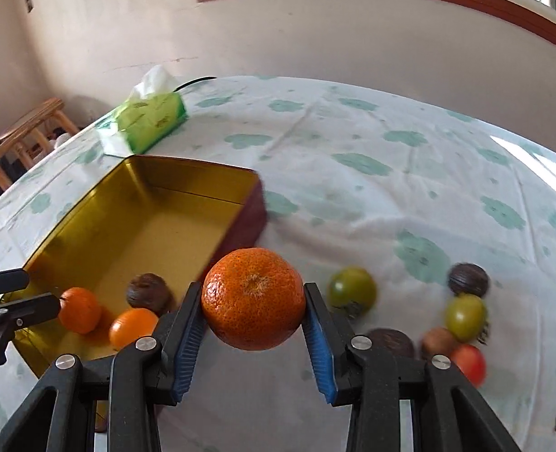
| camera depth of the spot at pixel column 293, row 99 (millimetres) | 455 |
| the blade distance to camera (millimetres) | not in view |
| the green tissue box distance to camera (millimetres) | 363 |
